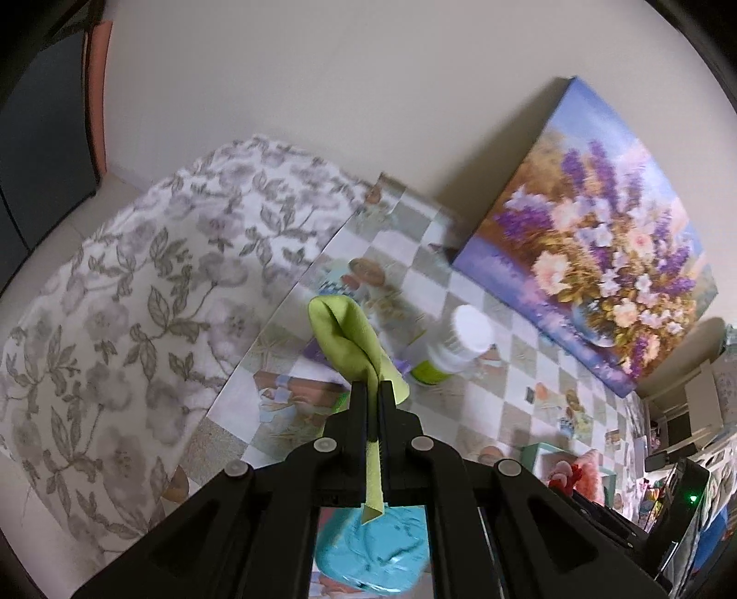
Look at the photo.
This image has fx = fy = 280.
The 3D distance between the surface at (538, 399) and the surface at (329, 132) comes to 60.2 centimeters.
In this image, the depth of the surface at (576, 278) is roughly 38.6 centimeters.
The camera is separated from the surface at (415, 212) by 46.1 centimeters.
